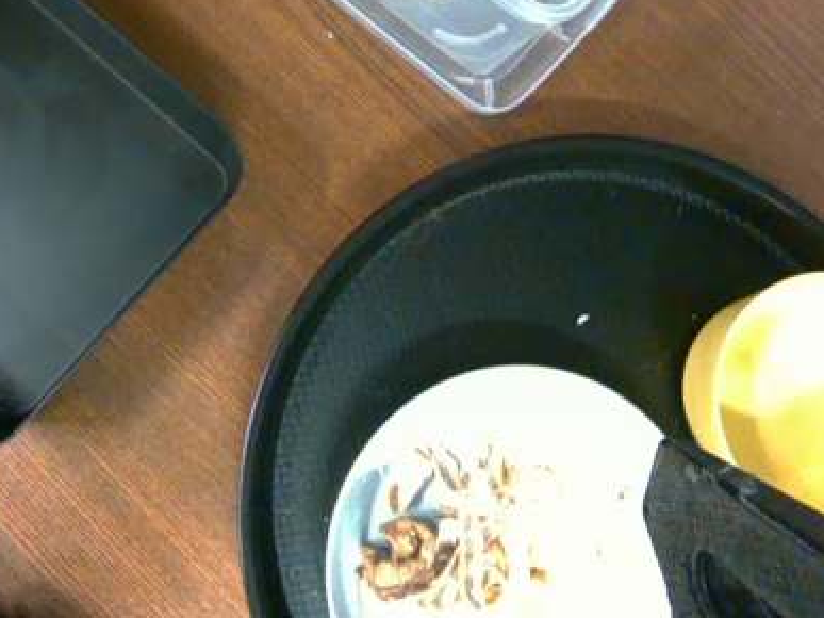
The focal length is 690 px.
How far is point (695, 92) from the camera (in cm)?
38.6
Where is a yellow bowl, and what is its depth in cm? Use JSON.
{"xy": [820, 386], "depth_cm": 35.3}
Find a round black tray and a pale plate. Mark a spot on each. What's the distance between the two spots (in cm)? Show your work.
Round black tray: pixel (565, 252), depth: about 36.5 cm
Pale plate: pixel (561, 423), depth: about 34.6 cm
Gap across the image: about 8.5 cm
Depth gap = 36.5 - 34.6 = 1.9 cm
Total distance = sqrt(gap across the image^2 + depth gap^2) = sqrt(8.5^2 + 1.9^2) = 8.7 cm
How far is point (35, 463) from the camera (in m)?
0.335
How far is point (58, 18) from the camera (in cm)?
35.8
